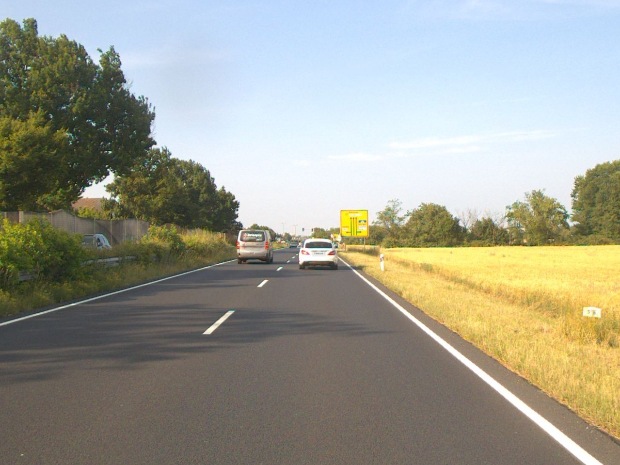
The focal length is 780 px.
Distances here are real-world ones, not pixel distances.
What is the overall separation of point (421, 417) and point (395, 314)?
933 centimetres

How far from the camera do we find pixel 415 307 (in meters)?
17.5

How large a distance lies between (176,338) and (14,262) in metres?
7.62

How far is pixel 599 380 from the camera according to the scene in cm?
827

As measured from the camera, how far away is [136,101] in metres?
72.6

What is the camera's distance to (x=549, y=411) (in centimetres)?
688

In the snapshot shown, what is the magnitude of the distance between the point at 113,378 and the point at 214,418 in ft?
7.21

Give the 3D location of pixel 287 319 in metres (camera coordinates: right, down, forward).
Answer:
(-0.42, 1.56, 14.82)

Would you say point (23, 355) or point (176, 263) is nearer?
point (23, 355)

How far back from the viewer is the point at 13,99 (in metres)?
67.9

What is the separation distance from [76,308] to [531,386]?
36.4 feet

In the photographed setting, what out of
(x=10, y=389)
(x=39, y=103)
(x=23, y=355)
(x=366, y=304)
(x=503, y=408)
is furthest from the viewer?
(x=39, y=103)

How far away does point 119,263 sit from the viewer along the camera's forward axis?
28.6 metres

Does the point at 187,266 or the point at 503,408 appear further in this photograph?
the point at 187,266

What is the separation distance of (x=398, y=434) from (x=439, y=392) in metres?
1.75

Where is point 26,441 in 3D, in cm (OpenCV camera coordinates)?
(-210, 148, 585)

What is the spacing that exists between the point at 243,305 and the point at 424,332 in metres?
6.04

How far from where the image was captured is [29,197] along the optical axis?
206 feet

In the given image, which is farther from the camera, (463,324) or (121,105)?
(121,105)

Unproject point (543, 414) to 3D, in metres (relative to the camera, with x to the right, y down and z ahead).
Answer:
(2.06, 1.53, 6.86)

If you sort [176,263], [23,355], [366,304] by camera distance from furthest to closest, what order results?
1. [176,263]
2. [366,304]
3. [23,355]

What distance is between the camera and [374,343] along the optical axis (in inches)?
454

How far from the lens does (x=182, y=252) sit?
39.4 m
